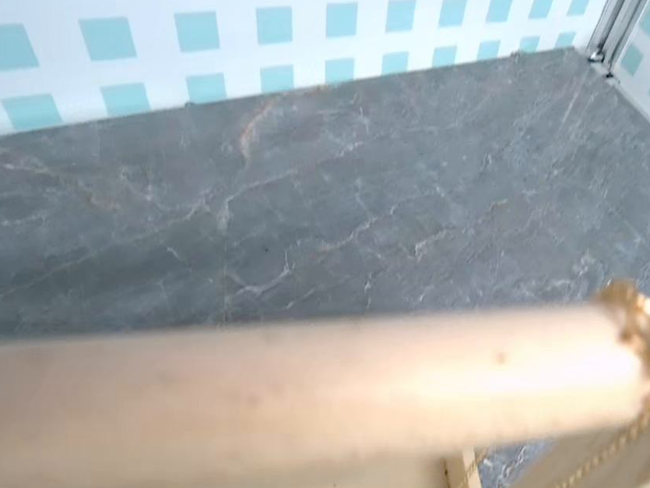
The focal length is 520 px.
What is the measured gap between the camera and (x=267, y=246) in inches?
15.31

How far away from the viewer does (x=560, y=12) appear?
58.4 centimetres

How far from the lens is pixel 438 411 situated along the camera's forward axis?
0.059 metres

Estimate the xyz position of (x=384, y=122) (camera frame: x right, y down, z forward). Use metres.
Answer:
(0.057, -0.100, 0.478)

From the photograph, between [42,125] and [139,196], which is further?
[42,125]

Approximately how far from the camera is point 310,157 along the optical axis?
44.5cm

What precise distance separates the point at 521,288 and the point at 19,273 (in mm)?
320

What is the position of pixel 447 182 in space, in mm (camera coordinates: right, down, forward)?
(107, -49, 440)

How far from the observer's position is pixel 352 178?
0.435m

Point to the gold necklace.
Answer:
[646,353]

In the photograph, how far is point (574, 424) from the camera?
62 mm

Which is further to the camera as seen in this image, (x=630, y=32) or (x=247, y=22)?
(x=630, y=32)

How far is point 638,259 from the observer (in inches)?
15.73

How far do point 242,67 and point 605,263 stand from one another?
349 millimetres

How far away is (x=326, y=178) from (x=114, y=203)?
0.143 m

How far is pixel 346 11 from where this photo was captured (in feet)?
1.626

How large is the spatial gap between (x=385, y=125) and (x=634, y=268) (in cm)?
24.8

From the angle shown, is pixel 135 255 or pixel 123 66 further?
pixel 123 66
